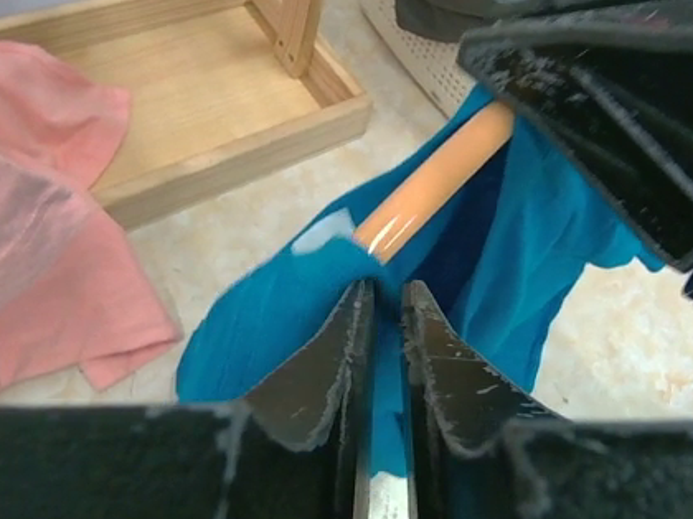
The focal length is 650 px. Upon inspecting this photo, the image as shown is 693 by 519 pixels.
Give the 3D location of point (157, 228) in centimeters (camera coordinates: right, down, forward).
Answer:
(-17.0, -2.9, 59.3)

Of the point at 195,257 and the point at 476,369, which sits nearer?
the point at 476,369

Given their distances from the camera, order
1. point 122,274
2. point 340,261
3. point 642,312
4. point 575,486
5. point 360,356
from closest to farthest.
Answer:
1. point 575,486
2. point 360,356
3. point 340,261
4. point 122,274
5. point 642,312

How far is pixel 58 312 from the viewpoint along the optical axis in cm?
51.0

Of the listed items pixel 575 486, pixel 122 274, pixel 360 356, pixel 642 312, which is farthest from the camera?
pixel 642 312

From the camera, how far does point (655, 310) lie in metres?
0.648

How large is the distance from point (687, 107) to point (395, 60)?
2.162 feet

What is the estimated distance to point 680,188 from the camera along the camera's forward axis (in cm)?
14.2

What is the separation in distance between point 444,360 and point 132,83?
25.23 inches

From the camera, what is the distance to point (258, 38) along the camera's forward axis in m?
0.725

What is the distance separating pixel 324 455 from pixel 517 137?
0.129 meters

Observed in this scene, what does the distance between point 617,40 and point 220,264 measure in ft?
1.615

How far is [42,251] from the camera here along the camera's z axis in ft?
1.048

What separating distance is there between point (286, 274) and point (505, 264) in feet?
0.224

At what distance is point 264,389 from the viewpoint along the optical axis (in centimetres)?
8.9

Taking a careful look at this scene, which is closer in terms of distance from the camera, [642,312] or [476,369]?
[476,369]

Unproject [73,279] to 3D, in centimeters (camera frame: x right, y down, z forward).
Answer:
(-21.0, 1.5, 51.2)

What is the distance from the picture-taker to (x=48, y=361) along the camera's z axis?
1.668ft

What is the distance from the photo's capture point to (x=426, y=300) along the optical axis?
0.128 m

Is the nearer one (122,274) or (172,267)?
(122,274)

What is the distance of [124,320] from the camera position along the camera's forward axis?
1.705 ft

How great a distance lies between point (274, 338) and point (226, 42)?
628 millimetres

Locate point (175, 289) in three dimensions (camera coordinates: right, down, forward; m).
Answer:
(-0.146, 0.025, 0.568)
